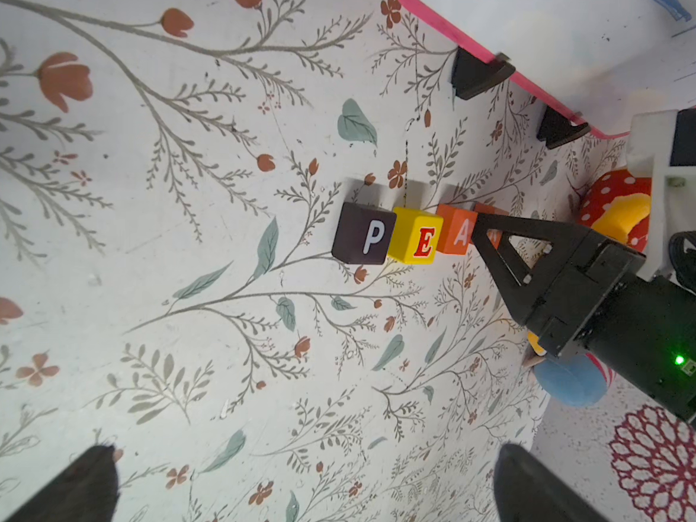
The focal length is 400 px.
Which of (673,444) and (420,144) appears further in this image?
(673,444)

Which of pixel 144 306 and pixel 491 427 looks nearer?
pixel 144 306

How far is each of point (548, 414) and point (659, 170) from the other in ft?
1.83

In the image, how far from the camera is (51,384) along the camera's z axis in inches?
5.65

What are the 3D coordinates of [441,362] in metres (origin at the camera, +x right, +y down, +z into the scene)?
(0.077, 0.081, 0.352)

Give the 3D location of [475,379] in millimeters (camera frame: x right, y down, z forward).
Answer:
(123, 109, 412)

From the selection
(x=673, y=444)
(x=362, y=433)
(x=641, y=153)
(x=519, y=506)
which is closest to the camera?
(x=519, y=506)

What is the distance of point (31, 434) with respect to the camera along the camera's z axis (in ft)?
0.47

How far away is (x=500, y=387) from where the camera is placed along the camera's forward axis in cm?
46.9

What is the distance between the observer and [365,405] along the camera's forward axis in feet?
0.97

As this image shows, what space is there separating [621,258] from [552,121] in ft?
0.48

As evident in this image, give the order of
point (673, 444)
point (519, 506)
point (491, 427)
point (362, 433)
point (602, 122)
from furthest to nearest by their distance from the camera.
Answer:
1. point (673, 444)
2. point (491, 427)
3. point (602, 122)
4. point (362, 433)
5. point (519, 506)

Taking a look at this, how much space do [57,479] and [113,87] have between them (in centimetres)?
11.0

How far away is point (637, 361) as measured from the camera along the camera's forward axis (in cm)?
22.9

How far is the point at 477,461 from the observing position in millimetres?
497

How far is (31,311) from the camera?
13.1 centimetres

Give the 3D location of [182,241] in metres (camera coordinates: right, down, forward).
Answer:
(-0.069, -0.008, 0.159)

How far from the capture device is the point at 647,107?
328mm

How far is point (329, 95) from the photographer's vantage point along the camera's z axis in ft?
0.60

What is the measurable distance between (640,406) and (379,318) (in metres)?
0.54

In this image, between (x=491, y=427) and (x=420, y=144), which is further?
(x=491, y=427)

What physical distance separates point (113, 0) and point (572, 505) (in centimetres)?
16.9

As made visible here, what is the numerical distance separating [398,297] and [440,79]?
0.13 meters
